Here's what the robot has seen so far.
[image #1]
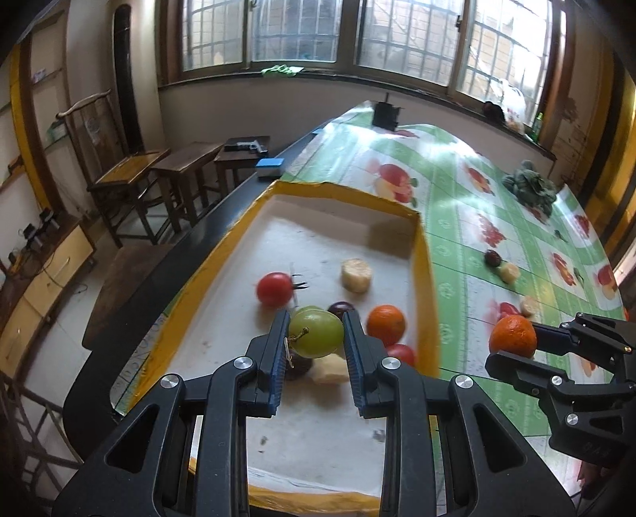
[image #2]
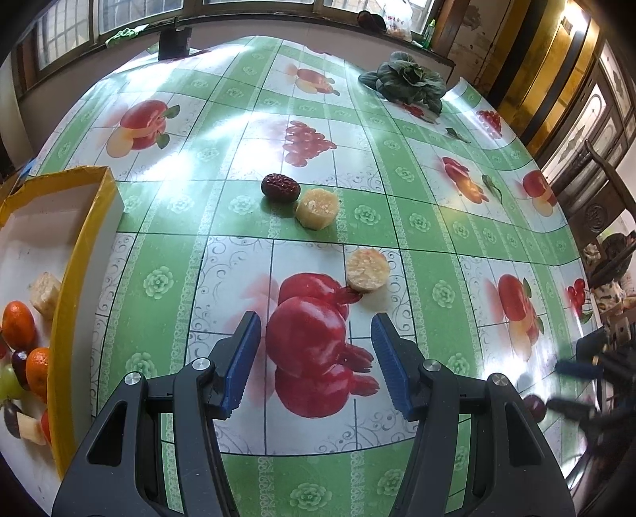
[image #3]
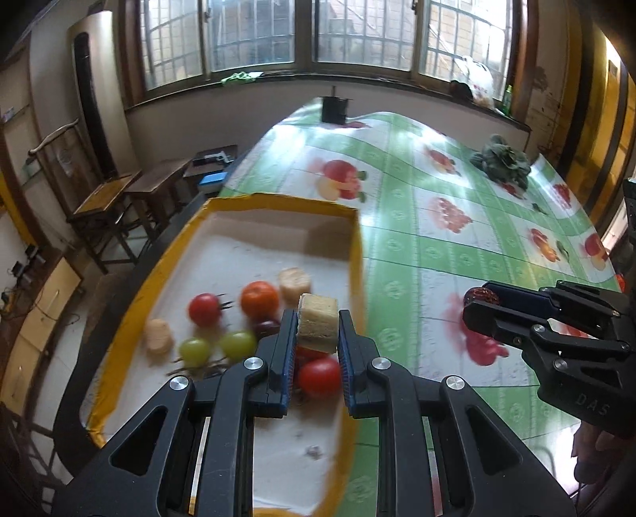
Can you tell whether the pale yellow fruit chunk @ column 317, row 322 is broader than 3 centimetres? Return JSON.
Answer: {"value": false}
